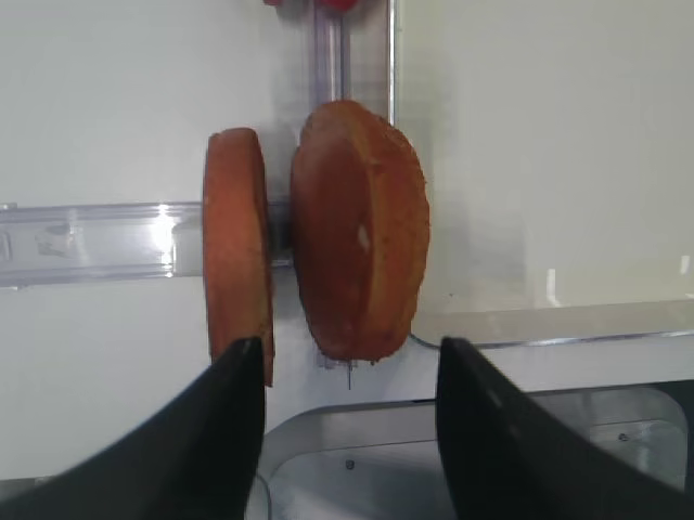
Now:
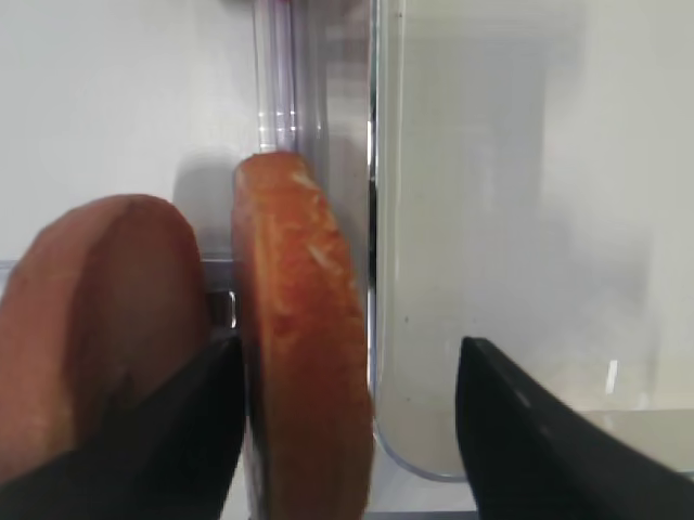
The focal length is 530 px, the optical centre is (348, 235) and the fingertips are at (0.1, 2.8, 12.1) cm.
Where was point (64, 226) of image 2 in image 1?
[227, 134]
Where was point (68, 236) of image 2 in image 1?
[231, 138]
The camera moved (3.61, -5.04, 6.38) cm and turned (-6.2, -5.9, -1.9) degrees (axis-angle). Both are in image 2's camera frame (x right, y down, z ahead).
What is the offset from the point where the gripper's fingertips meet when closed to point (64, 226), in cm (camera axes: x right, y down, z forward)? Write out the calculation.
Match in image 1: (227, 134)
Lens distortion: small
With the camera's turn undone = (227, 134) rotated by (6.2, 5.9, 1.9) degrees = (285, 72)
Shift in x = 285 - 64 = 221 px
Pixels from centre = 285 - 348 = -63 px
Depth = (focal length * move right - pixels from centre * move ahead) / shift = (530 * 3.61 - (-63) * 6.38) / 221 = (1913.3 - (-401.94)) / 221 = 2315.24 / 221 = 10.5 cm
Right of the camera = (x - centre x) * depth / focal length = (64 - 348) * 10.5 / 530 = -5.6 cm
Down from the camera = (y - centre y) * depth / focal length = (226 - 235) * 10.5 / 530 = -0.2 cm
From the fingertips = (right, down, depth) - fingertips = (-5.6, -0.2, 10.5) - (0.1, 2.8, 12.1) = (-5.7, -3.0, -1.6) cm
Between the fingers? no
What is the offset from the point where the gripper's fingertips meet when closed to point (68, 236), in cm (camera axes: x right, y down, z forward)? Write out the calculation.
Match in image 1: (231, 138)
Lens distortion: small
With the camera's turn undone = (231, 138) rotated by (6.2, 5.9, 1.9) degrees = (289, 76)
Shift in x = 289 - 68 = 221 px
Pixels from centre = 289 - 348 = -59 px
Depth = (focal length * move right - pixels from centre * move ahead) / shift = (530 * 3.61 - (-59) * 6.38) / 221 = (1913.3 - (-376.42)) / 221 = 2289.72 / 221 = 10.4 cm
Right of the camera = (x - centre x) * depth / focal length = (68 - 348) * 10.4 / 530 = -5.5 cm
Down from the camera = (y - centre y) * depth / focal length = (236 - 235) * 10.4 / 530 = 0.0 cm
From the fingertips = (right, down, depth) - fingertips = (-5.5, 0.0, 10.4) - (0.1, 2.8, 12.1) = (-5.6, -2.8, -1.7) cm
Between the fingers? no
